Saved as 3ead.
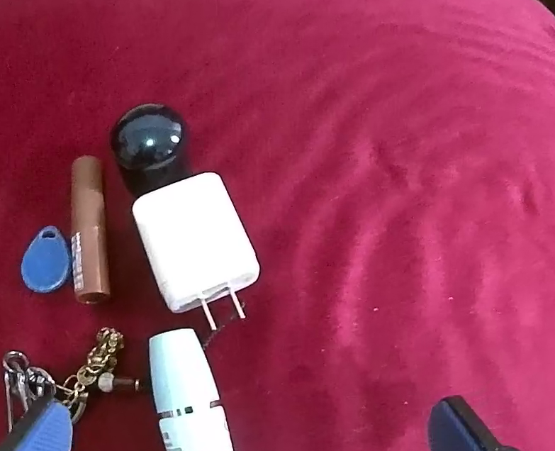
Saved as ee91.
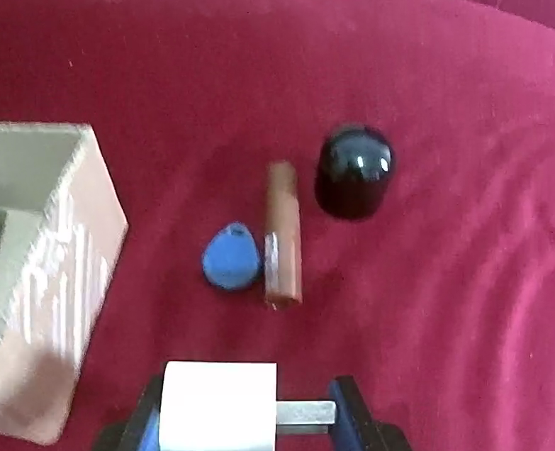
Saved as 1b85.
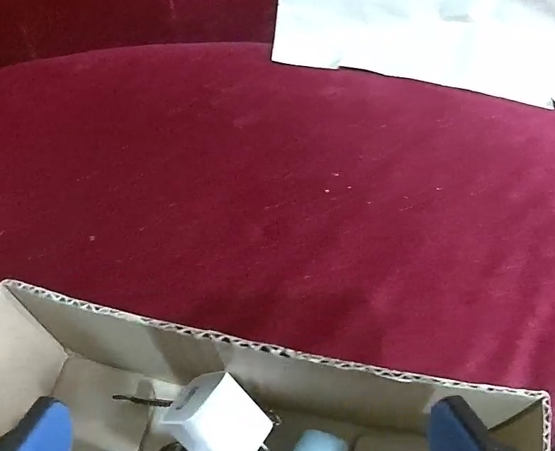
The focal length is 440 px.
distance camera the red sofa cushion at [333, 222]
Roughly 24.5 centimetres.

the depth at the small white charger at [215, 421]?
Approximately 14.5 centimetres.

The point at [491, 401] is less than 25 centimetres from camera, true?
Yes

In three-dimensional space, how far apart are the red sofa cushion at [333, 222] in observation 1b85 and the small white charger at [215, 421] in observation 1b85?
approx 13.4 centimetres

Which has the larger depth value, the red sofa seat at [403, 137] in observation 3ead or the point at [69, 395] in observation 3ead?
The red sofa seat at [403, 137] in observation 3ead sits farther back.

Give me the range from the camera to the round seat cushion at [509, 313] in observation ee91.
Close to 20.6 centimetres.

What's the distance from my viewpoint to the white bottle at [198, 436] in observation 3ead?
That's 15.1 centimetres.

